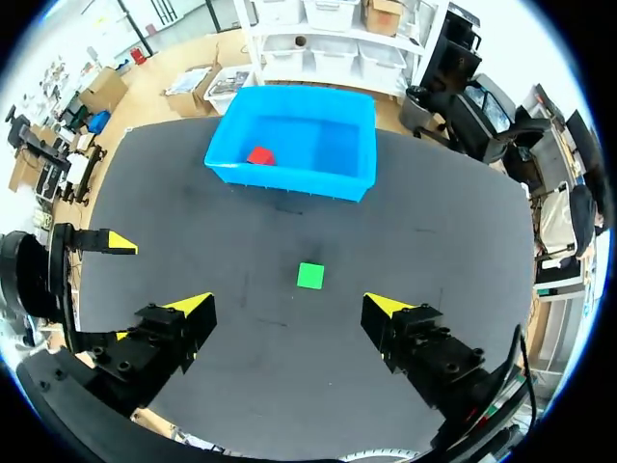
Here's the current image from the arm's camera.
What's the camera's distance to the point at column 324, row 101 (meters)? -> Maybe 0.291 m.
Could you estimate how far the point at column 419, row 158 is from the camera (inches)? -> Somewhere near 11.9 in.
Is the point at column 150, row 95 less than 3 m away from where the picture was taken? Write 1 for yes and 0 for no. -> 1
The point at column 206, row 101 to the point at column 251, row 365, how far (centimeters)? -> ~161.4 cm
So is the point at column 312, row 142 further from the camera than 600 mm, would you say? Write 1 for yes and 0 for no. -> 0
